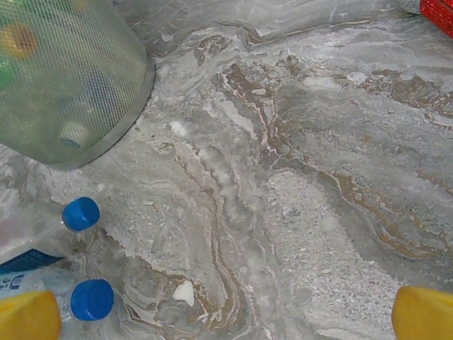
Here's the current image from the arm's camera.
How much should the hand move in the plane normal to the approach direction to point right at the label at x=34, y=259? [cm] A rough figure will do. 19 to the left / 14 down
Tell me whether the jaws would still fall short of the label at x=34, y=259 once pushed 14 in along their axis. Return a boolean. False
